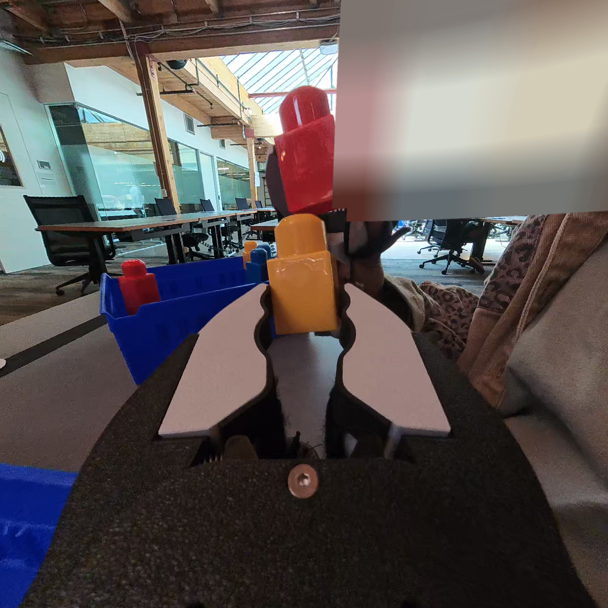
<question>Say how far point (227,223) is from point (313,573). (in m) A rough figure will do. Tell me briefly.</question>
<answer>The Euclidean distance from point (227,223) to point (313,573) measures 4.5 meters.</answer>
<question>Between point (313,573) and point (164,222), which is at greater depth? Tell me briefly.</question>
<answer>Of point (313,573) and point (164,222), the one sitting further away is point (164,222).</answer>
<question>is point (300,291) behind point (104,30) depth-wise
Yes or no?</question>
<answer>No</answer>
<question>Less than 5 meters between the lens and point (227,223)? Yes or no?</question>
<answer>Yes</answer>
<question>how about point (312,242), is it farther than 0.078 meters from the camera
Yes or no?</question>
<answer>Yes</answer>
